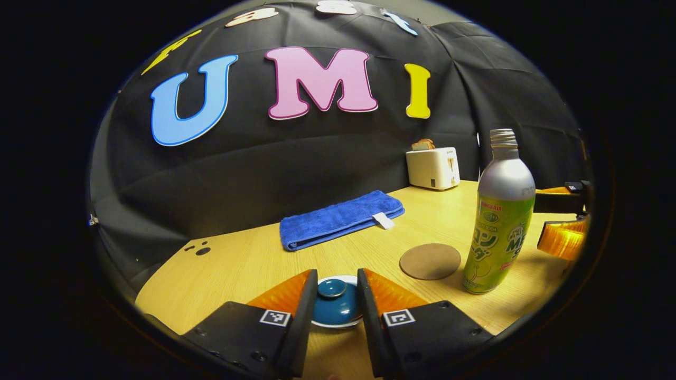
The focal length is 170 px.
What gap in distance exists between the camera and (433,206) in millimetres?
435

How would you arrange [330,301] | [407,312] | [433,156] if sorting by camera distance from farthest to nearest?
[433,156] → [330,301] → [407,312]

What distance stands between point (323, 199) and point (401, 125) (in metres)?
0.43

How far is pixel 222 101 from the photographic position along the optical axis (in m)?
0.32

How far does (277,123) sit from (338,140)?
0.20 meters

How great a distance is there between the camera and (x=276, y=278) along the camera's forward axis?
237 mm

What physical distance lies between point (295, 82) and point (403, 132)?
1.439ft

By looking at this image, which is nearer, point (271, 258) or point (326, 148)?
point (271, 258)

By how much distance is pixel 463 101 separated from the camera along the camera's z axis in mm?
637

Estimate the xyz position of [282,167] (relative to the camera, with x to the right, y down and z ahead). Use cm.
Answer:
(-16.5, -8.5, 46.8)

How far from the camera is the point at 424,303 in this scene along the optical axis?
71mm

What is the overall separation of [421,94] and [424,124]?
0.16 meters

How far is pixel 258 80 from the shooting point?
350 mm

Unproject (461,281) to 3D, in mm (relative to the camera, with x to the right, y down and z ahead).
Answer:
(155, 128, 143)

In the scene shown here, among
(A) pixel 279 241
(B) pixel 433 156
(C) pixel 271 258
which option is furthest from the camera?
(B) pixel 433 156

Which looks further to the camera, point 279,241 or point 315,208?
point 315,208

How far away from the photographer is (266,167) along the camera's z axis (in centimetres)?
45.0

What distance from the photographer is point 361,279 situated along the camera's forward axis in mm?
121

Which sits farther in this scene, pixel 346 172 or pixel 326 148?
pixel 346 172

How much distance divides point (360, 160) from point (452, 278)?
48.0 centimetres

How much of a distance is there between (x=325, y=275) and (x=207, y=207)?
43.1 cm

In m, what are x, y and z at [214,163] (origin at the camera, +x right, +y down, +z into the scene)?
(-0.355, -0.095, 0.379)

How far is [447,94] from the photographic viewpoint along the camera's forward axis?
589 mm
